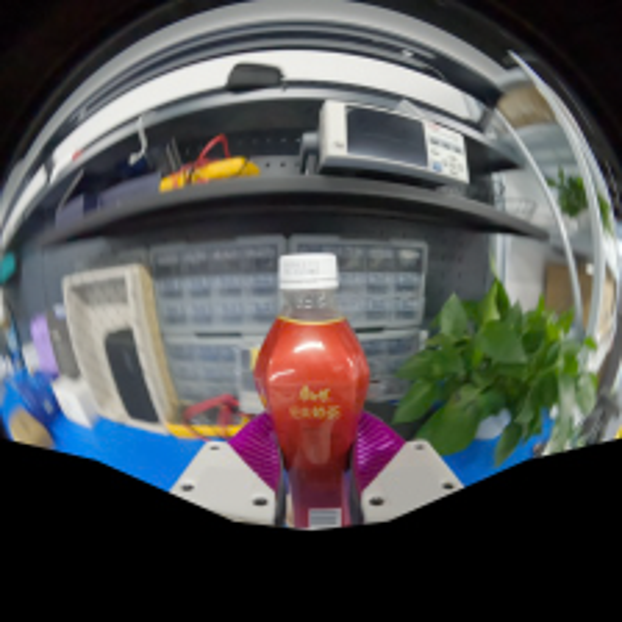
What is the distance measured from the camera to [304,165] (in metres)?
0.31

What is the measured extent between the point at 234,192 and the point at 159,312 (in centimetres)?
31.5

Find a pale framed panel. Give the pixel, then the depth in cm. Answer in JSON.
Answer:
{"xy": [118, 340], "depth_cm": 34.5}

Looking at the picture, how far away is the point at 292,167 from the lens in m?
0.53

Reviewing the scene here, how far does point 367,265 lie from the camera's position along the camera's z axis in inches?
17.91

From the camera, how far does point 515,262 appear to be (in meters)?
0.64

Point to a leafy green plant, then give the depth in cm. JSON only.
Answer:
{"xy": [501, 367], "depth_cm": 28.8}

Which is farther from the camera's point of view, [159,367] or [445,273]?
[445,273]

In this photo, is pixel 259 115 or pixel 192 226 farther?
pixel 192 226

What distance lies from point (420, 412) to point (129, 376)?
0.54 m

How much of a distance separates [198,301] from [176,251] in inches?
4.30

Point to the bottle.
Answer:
[309, 390]

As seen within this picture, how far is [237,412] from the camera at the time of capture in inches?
17.74

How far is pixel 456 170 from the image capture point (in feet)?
0.80

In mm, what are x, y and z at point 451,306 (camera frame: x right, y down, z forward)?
(224, -5, 346)

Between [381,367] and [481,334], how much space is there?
0.26 m

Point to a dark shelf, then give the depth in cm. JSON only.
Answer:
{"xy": [167, 195], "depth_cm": 25.8}

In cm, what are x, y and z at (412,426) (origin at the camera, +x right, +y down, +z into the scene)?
(18.2, 21.3, 38.0)

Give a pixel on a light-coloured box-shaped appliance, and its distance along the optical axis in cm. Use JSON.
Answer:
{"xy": [390, 137], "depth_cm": 22.5}

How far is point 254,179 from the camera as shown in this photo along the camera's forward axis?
0.27m

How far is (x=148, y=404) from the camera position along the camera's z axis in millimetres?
388
